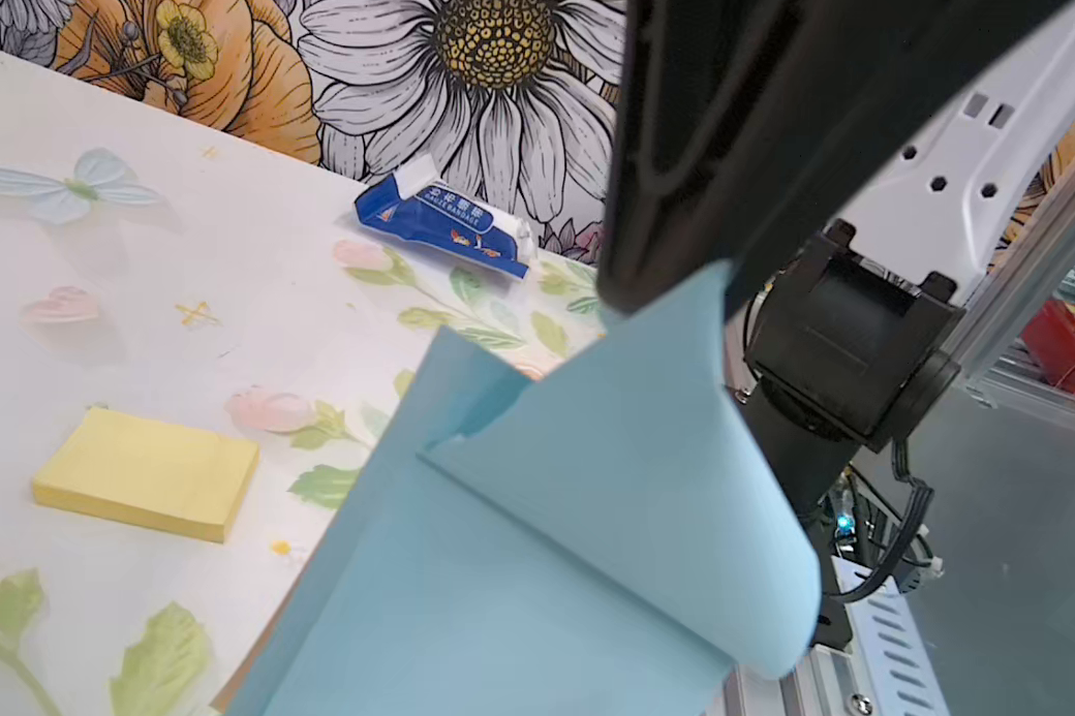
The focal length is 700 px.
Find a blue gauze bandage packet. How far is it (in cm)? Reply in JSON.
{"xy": [407, 206], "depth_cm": 54.5}
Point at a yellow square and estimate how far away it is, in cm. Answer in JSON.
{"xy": [146, 472], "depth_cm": 30.5}
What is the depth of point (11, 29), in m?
0.68
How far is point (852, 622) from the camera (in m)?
0.37
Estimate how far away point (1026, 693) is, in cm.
36.9
